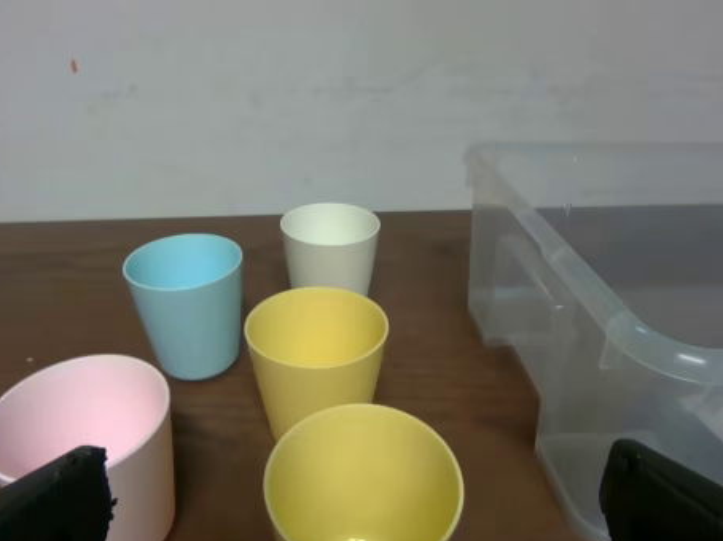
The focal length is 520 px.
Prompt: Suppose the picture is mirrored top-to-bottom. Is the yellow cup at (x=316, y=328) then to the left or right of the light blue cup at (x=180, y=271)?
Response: right

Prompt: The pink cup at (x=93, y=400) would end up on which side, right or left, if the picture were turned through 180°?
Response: right

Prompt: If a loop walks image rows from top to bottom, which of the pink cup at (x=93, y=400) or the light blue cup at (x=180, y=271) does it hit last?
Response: the pink cup

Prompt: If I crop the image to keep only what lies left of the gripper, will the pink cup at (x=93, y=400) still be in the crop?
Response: yes

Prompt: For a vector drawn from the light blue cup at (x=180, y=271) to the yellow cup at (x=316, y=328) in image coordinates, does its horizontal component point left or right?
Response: right

